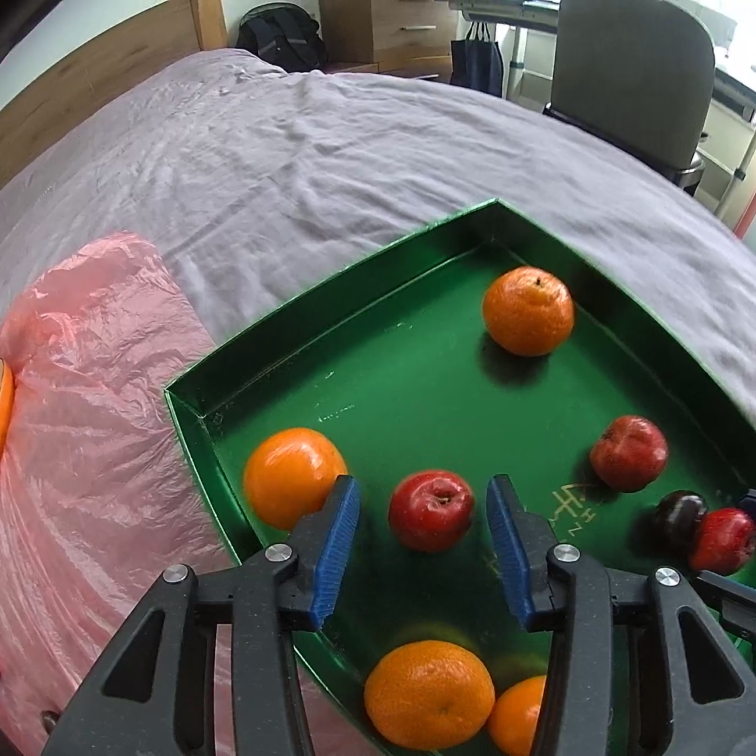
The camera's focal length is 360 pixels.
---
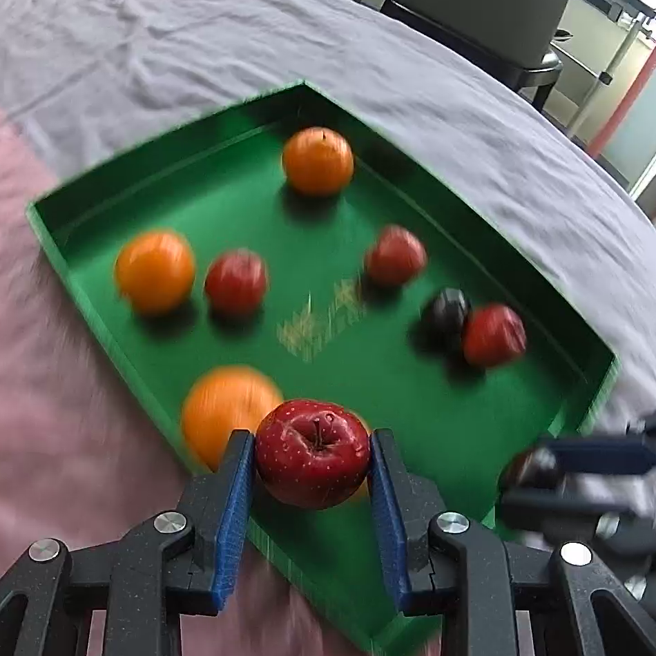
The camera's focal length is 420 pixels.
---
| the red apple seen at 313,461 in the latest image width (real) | 0.030 m |
